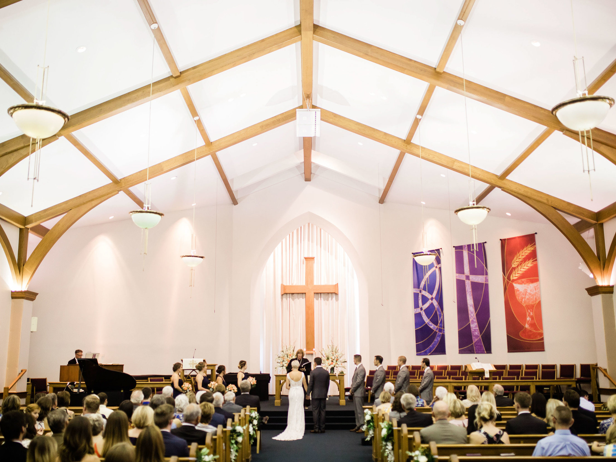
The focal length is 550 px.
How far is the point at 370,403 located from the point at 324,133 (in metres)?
6.00

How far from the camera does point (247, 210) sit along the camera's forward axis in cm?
1467

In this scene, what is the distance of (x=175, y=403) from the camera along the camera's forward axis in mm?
5643

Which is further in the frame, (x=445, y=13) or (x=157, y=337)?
(x=157, y=337)

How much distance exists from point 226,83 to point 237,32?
1.35 m

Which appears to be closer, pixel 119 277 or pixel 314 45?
pixel 314 45

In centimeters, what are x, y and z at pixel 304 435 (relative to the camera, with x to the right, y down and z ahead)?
(-6, 337, 903)

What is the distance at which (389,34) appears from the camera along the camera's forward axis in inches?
318

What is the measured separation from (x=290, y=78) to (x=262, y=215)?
205 inches

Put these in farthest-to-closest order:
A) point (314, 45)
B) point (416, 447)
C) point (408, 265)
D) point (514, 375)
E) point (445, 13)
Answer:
1. point (408, 265)
2. point (514, 375)
3. point (314, 45)
4. point (445, 13)
5. point (416, 447)

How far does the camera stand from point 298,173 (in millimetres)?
14849

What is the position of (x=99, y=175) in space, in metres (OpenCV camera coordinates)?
(-4.12, -1.09, 10.69)

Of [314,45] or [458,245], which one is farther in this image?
[458,245]

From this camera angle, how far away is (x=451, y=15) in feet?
23.7

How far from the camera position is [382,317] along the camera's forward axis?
13.9 meters

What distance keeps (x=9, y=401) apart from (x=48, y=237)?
23.7ft

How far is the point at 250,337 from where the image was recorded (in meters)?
13.9

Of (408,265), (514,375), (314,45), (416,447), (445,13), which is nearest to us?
(416,447)

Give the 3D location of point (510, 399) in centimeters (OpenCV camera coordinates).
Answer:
(301, 250, 821)

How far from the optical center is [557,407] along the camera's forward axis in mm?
3703

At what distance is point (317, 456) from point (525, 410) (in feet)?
10.7

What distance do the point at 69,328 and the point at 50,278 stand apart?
4.36 ft

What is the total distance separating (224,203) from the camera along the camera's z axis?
14.5 metres
